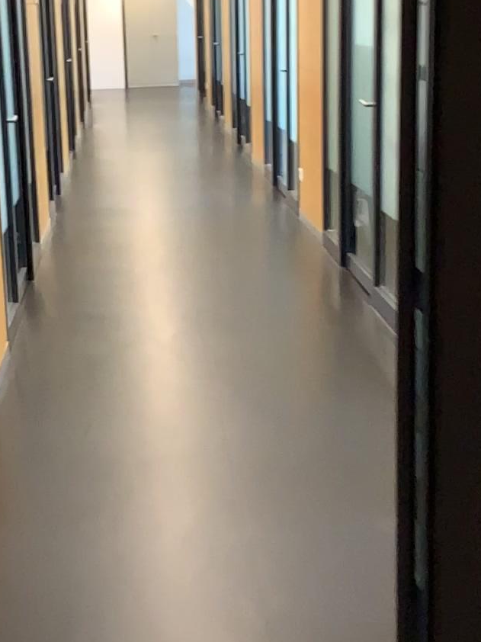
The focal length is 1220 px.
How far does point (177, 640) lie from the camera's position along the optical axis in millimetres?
3039

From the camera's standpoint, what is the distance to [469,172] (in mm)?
1251

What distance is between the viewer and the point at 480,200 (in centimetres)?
127

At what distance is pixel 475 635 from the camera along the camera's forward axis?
4.53 feet

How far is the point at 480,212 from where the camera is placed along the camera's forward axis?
4.17 feet

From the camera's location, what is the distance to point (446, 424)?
133 cm

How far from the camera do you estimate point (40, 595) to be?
3.27 m

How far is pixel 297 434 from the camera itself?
4.45 m
